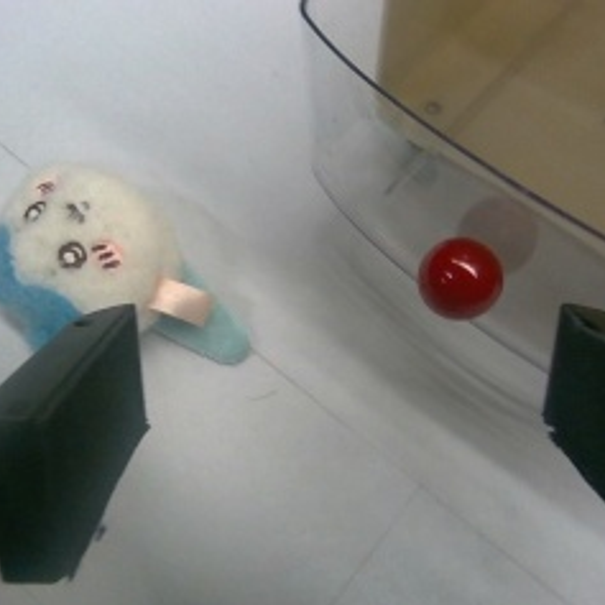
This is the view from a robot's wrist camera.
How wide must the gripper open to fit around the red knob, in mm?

Around 18 mm

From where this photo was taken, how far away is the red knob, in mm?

Around 118 mm

